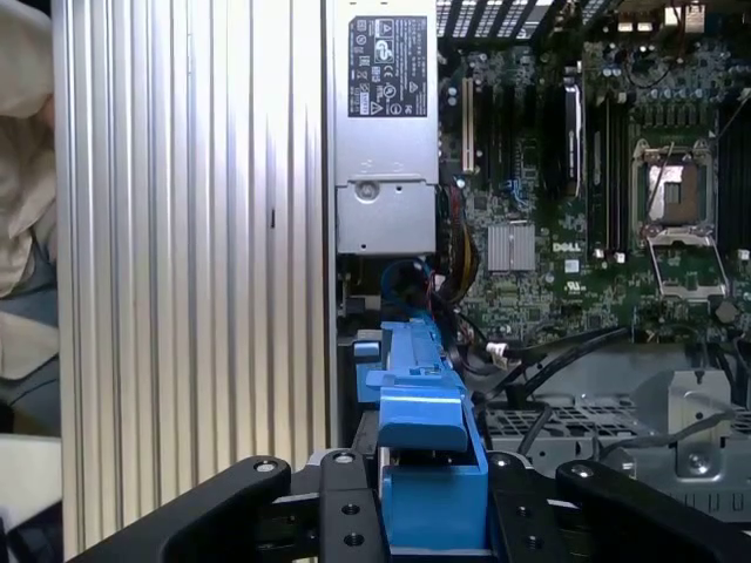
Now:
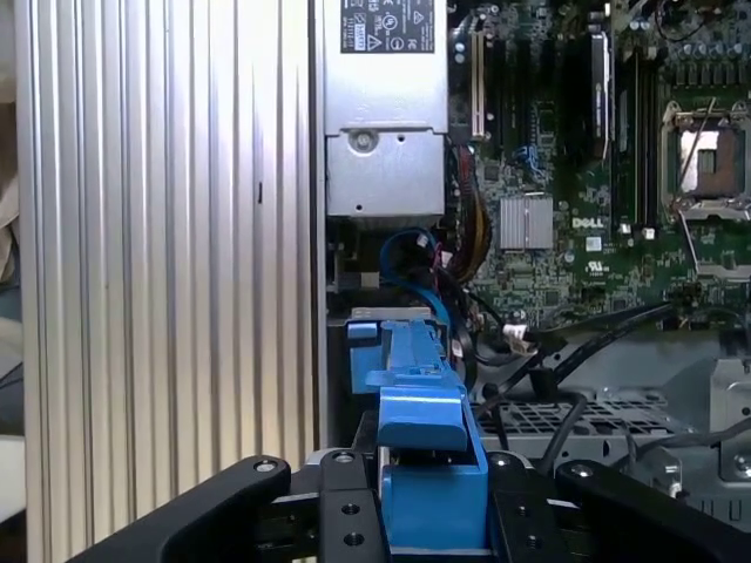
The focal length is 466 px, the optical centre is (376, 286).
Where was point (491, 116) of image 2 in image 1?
[479, 153]
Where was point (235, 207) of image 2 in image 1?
[250, 231]
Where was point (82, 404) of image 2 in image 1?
[113, 408]
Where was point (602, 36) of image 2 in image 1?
[575, 90]
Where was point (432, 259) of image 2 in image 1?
[426, 285]
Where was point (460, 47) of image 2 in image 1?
[453, 91]
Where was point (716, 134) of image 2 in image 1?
[680, 168]
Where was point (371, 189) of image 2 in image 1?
[374, 231]
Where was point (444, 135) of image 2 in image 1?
[435, 185]
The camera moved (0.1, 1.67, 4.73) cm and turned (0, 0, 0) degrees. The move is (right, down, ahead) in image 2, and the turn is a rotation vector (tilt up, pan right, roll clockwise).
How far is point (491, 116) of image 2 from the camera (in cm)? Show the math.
Match in image 1: (479, 153)
Lens distortion: small
Without the rotation = (479, 153) rotated by (0, 0, 0) degrees = (479, 153)
Shift in y = 153 - 116 = 37 px
Pixels from centre = 153 - 286 = -133 px
Depth = (focal length * move down - pixels from centre * move ahead) / shift = (466 * 1.67 - (-133) * 4.73) / 37 = (778.22 - (-629.09)) / 37 = 1407.31 / 37 = 38.0 cm
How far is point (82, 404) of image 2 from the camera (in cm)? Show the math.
Match in image 1: (113, 408)
Lens distortion: small
Without the rotation = (113, 408) rotated by (0, 0, 0) degrees = (113, 408)
Shift in x = 113 - 82 = 31 px
Pixels from centre = 113 - 376 = -263 px
Depth = (focal length * move right - pixels from centre * move ahead) / shift = (466 * 0.1 - (-263) * 4.73) / 31 = (46.6 - (-1243.99)) / 31 = 1290.59 / 31 = 41.6 cm
